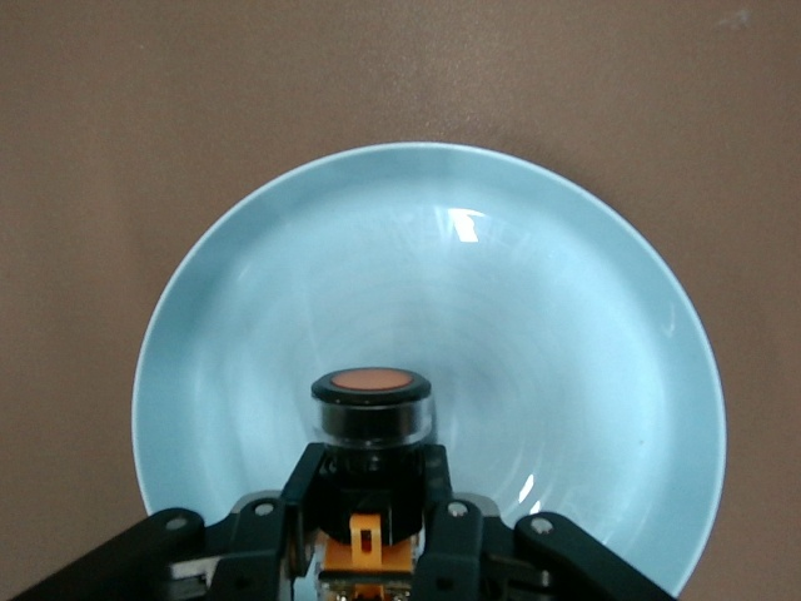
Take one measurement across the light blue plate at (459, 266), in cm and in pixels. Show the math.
Actual size ≈ 17.5 cm
Edge pixels: (156, 307), (720, 392)
Size in pixels = √((720 − 156)² + (392 − 307)²) = 570 px
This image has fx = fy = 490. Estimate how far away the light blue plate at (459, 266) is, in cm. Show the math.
Distance = focal length × actual size / size in pixels = 490 × 17.5 / 570 = 15.0 cm
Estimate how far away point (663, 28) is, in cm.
15.4
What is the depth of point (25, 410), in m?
0.18
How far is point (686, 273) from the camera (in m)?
0.16
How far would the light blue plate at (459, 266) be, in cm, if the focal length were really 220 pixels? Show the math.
Distance = focal length × actual size / size in pixels = 220 × 17.5 / 570 = 6.8 cm
